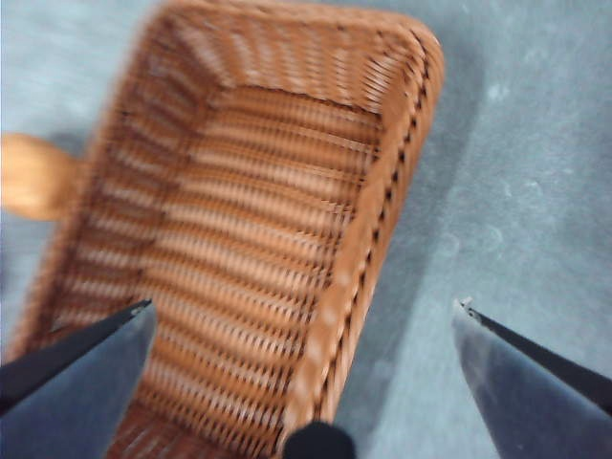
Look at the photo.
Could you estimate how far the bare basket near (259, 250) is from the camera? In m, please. ~0.276m.
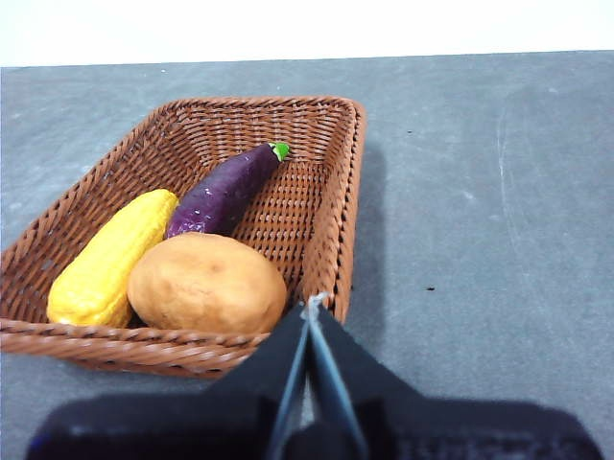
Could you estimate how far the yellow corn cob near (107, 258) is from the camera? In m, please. ~0.246m.
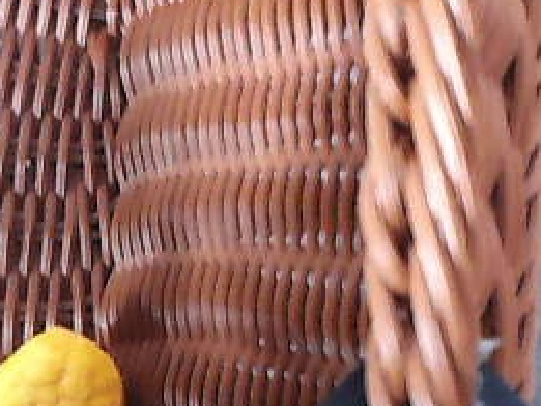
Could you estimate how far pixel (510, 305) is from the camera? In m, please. ~0.139m.
